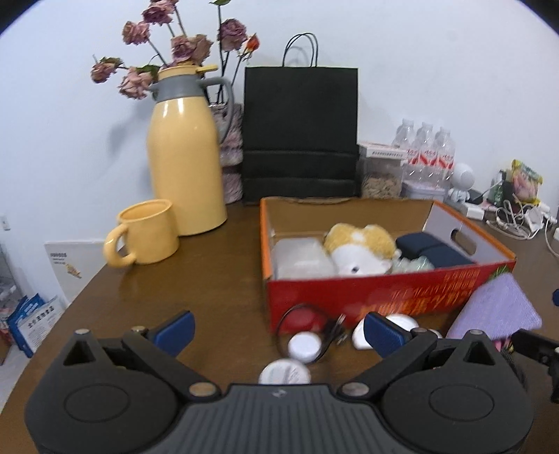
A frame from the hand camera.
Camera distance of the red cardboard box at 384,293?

Estimated at 9.2 in.

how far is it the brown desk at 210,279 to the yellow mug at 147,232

4.9 in or so.

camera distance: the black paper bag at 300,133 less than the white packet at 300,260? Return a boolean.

False

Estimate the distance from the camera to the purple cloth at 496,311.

That's 7.3 in.

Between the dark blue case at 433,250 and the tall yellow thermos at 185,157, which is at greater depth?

The tall yellow thermos is deeper.

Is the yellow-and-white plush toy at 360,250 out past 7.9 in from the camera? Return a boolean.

True

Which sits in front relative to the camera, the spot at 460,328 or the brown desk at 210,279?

Pretty sure it's the spot at 460,328.

